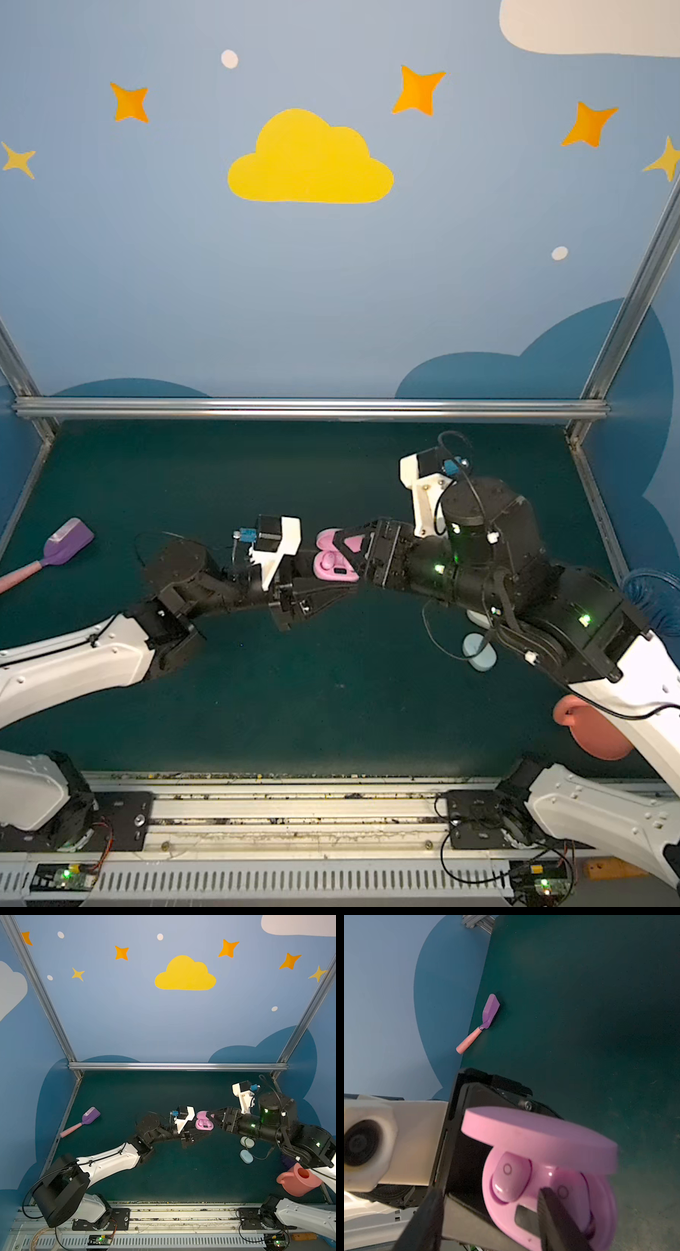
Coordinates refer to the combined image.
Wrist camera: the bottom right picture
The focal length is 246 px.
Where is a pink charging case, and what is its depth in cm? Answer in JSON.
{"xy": [503, 1219], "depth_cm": 10.0}
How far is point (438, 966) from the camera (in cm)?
77.2
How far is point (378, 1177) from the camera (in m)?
0.11
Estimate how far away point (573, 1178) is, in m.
0.09
